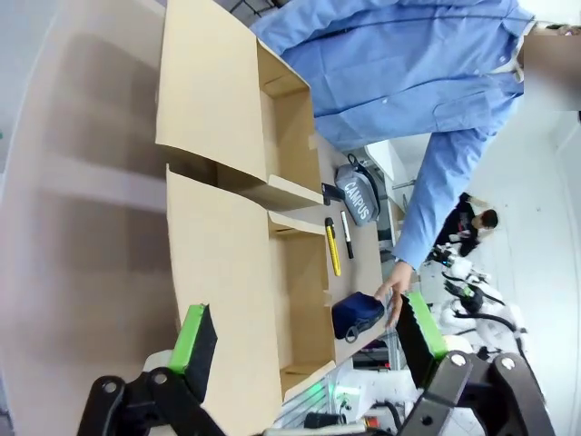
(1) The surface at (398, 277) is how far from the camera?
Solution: 78.4 cm
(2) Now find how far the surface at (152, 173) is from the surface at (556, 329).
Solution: 339.7 cm
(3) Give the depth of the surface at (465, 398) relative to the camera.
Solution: 8.7 cm
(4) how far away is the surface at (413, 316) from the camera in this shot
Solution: 12.2 cm
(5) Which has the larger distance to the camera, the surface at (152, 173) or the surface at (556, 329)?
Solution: The surface at (556, 329)
